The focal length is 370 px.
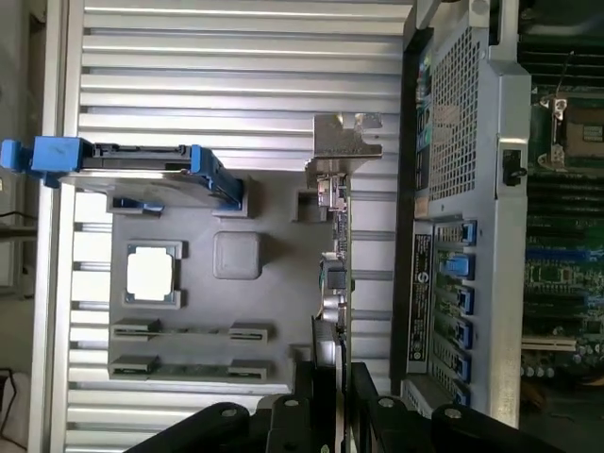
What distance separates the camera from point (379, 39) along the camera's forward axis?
37.4 centimetres

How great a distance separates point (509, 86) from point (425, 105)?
5.43 inches

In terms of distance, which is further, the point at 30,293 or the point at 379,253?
the point at 30,293

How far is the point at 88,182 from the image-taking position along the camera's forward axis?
0.792 feet

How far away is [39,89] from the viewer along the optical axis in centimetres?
119.5

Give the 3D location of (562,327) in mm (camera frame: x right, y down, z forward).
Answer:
(244, 89, 342)

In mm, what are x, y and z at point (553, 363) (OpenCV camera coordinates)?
(233, 122, 338)

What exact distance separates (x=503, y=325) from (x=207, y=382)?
283 mm

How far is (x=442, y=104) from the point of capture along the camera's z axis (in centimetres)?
29.1

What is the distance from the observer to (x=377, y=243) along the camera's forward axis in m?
0.371

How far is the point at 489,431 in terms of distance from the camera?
8.5 cm

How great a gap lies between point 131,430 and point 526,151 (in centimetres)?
41.6

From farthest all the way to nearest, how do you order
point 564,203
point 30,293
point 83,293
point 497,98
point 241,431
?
point 30,293, point 83,293, point 564,203, point 497,98, point 241,431

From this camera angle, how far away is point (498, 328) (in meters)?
0.196

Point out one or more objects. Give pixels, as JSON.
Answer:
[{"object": "gpu", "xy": [336, 269]}]

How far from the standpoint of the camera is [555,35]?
348mm

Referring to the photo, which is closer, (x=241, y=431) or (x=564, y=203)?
(x=241, y=431)

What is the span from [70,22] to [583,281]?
568mm
